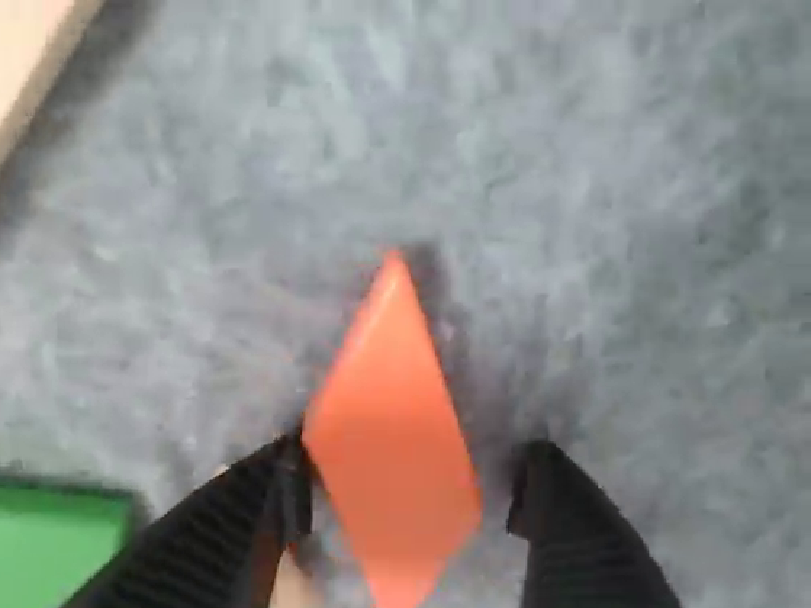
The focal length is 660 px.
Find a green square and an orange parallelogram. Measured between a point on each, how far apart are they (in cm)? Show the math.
Green square: at (3, 552), depth: about 11.5 cm
Orange parallelogram: at (383, 436), depth: about 10.7 cm
Difference in the image plane: about 6.9 cm
Depth difference = 11.5 - 10.7 = 0.8 cm
Total distance = sqrt(difference in the image plane^2 + depth difference^2) = sqrt(6.9^2 + 0.8^2) = 6.9 cm
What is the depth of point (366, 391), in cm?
10.4
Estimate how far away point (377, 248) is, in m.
0.103
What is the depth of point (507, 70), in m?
0.093
